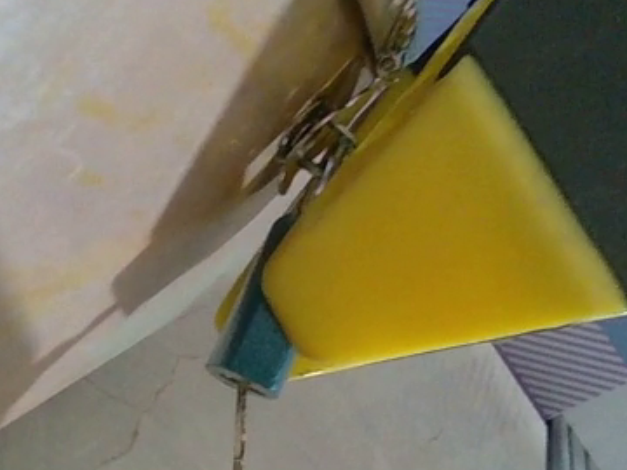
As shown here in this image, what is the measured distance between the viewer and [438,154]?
0.084m

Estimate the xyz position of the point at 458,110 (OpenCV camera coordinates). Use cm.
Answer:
(1.7, -1.4, 8.4)

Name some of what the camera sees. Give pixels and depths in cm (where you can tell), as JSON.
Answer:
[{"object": "padlock", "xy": [255, 354], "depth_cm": 9.0}, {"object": "key", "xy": [239, 456]}]

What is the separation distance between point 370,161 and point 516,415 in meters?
0.534

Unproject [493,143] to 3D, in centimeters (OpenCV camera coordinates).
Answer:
(2.1, -1.1, 8.3)

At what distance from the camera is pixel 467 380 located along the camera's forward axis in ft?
1.704

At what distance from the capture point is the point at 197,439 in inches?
9.41

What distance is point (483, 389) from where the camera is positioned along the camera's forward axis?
540 mm

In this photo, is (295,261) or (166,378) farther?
(166,378)

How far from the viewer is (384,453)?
349mm

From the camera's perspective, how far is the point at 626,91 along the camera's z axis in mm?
90

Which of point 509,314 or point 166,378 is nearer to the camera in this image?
point 509,314

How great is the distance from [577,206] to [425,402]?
0.364m

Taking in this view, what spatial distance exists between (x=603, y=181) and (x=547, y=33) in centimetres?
1.9

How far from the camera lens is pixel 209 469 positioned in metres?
0.236

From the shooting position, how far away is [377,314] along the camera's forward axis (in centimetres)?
8.7

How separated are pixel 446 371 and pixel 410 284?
1.396ft

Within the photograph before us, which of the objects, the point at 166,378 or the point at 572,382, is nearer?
the point at 166,378
